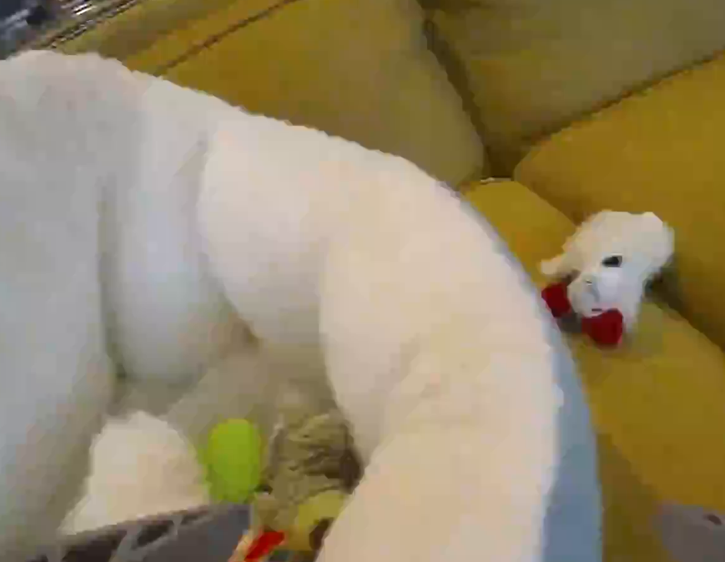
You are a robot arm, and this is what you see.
Let me know the depth of point 411,542.
Answer: roughly 18.2 cm
Let me know the depth of point 319,374.
Answer: roughly 37.7 cm
Let me know the depth of point 217,276.
Answer: roughly 38.2 cm
Let me know the depth of point 508,230.
Answer: roughly 58.6 cm
Let me know the depth of point 381,272.
Answer: roughly 27.9 cm
Let me know the depth of point 39,458.
Answer: roughly 33.0 cm
Please compute the straight-line distance between point 39,458 and point 411,542.
Answer: roughly 24.2 cm
Not the pixel distance, the real one: how far is point 508,230 from point 293,58?
Answer: roughly 28.8 cm
